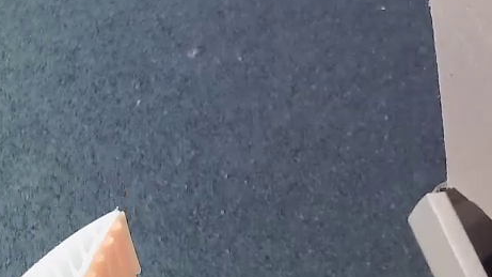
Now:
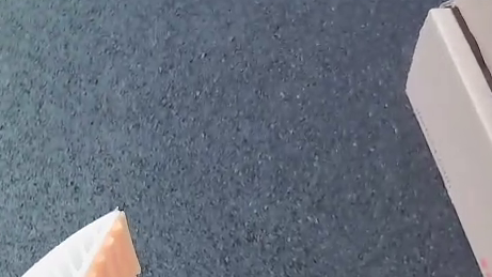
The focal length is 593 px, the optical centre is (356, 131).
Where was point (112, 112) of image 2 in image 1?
[142, 225]
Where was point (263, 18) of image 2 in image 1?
[283, 142]
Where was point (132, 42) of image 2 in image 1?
[159, 158]
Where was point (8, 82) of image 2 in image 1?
[38, 185]
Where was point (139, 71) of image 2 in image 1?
[166, 187]
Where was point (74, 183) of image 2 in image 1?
out of view
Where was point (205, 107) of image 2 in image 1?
[230, 225]
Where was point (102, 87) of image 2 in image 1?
[132, 199]
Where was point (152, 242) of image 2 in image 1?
out of view
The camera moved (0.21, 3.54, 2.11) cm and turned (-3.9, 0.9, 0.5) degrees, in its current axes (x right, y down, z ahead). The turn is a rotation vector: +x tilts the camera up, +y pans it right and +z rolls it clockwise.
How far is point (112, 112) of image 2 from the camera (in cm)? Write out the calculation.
Match in image 1: (142, 225)
Lens distortion: too large to triangulate
Depth ≈ 23.7 cm
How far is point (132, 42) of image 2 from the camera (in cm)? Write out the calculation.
Match in image 1: (159, 158)
Lens distortion: too large to triangulate
Depth ≈ 24.3 cm
